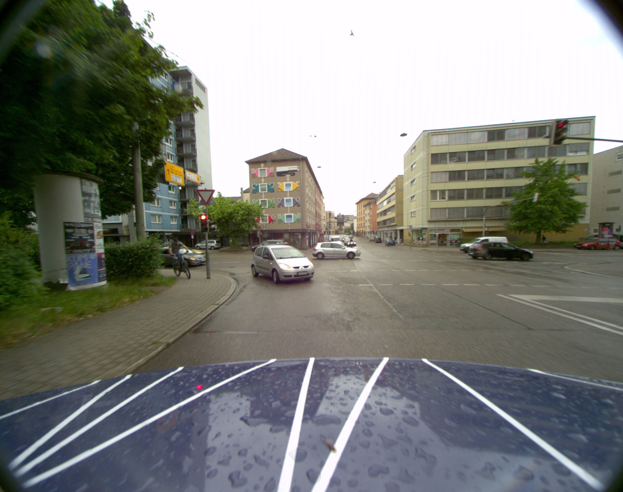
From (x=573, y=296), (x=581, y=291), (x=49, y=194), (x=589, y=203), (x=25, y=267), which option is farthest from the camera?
(x=589, y=203)

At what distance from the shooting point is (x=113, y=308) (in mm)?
5394

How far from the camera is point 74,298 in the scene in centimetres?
564

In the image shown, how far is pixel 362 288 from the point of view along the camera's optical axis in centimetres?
781

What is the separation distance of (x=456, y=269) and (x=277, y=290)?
1018 centimetres

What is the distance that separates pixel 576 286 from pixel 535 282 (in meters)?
1.02

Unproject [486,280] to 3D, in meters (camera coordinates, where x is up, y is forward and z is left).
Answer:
(-1.31, 8.94, -7.10)

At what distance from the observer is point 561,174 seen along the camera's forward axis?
28776mm

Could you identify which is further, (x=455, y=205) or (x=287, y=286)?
(x=455, y=205)

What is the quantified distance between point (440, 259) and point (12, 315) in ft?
71.6

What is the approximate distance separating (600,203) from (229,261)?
58926 millimetres

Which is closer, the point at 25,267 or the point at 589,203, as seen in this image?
the point at 25,267

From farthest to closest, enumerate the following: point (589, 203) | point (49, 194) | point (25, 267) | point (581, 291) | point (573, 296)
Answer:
point (589, 203), point (581, 291), point (573, 296), point (49, 194), point (25, 267)

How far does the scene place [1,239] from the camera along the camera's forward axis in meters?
10.7

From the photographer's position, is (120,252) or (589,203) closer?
(120,252)

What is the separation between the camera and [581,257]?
19207mm

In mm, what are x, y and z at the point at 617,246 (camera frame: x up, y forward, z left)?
(239, 26688, -37125)

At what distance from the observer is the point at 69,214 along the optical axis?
18.6 feet

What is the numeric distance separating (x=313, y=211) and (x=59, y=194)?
139ft

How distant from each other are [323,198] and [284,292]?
73010 mm

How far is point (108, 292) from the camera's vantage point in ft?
21.2

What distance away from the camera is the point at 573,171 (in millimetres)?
33806

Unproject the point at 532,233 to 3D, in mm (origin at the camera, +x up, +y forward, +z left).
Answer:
(2378, 35184, -35321)
